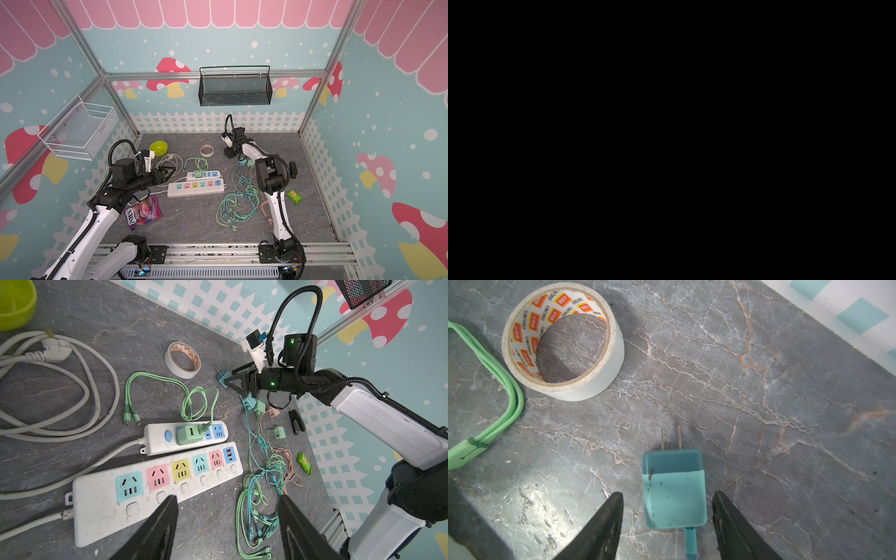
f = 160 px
In this picture, how far from the camera is the teal plug at (674, 493)?
=> about 10 centimetres
